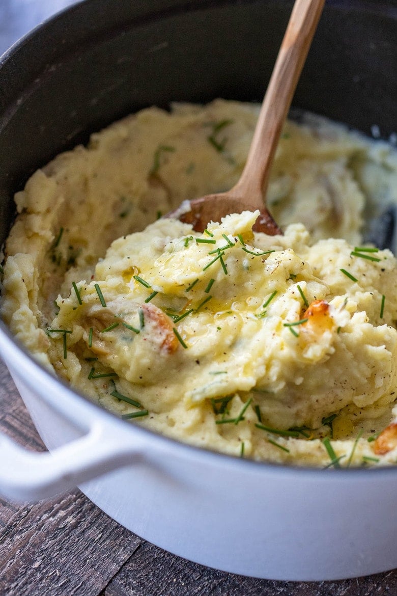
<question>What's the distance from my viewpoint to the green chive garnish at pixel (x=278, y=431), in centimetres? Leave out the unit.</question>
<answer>42.4</answer>
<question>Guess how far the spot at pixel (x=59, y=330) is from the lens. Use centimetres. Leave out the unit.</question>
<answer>46.1</answer>
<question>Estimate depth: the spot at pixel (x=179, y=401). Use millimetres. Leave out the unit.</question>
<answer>435</answer>
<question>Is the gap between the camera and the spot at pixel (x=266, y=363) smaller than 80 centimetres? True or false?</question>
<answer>True.</answer>
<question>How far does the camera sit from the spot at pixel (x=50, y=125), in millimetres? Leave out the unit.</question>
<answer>549</answer>
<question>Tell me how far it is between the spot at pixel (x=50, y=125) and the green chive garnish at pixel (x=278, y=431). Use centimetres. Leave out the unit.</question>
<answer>23.9</answer>
